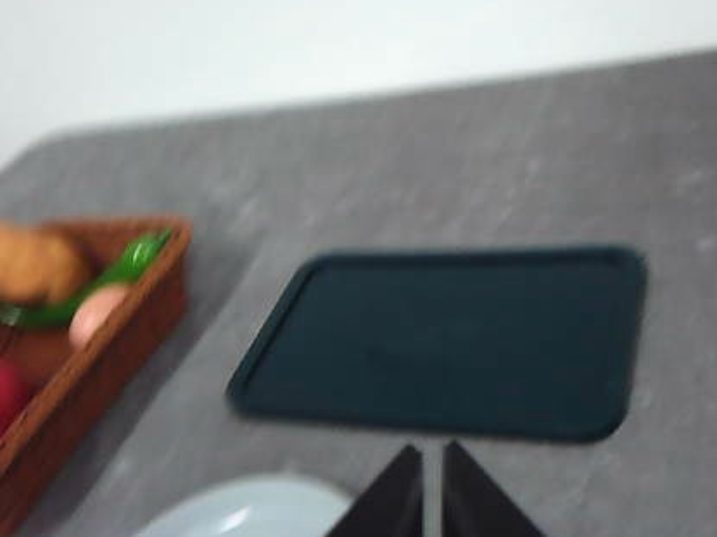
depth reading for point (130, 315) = 554 millimetres
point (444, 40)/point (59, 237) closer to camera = Point (59, 237)
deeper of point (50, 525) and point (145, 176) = Point (145, 176)
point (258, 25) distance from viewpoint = 832 millimetres
